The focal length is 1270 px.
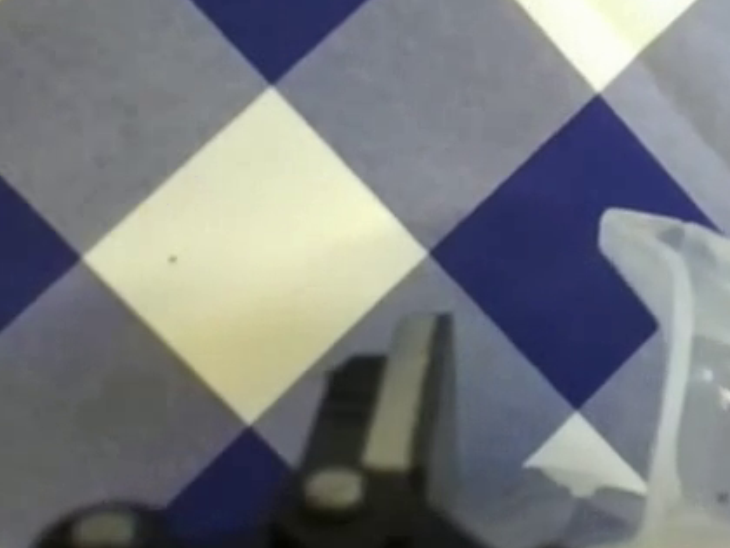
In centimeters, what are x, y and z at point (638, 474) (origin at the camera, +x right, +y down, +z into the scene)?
(5.2, 3.8, 23.8)

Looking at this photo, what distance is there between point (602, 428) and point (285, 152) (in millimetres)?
78

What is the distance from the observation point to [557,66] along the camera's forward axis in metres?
0.234

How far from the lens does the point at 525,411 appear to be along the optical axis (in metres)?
0.236

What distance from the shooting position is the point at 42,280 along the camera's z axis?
0.751 ft

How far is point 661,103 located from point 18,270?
0.119 metres

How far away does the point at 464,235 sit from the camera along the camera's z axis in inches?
9.21

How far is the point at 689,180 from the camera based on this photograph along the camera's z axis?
9.35 inches

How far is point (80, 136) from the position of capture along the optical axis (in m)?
0.228

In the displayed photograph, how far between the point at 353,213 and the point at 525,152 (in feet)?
0.110

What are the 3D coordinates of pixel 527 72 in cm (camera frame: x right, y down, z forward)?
(3.0, -3.7, 23.4)

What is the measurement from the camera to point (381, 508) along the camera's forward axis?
0.383 ft

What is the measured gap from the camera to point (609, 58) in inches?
9.26

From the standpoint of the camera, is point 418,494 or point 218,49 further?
point 218,49

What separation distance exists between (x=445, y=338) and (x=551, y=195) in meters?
0.091

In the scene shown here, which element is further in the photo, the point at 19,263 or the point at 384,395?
the point at 19,263

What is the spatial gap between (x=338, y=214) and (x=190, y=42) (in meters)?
0.040

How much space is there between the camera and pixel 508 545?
0.235 meters

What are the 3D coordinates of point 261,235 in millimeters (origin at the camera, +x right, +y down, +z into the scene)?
(-18, -7, 231)

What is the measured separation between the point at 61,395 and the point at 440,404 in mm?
109
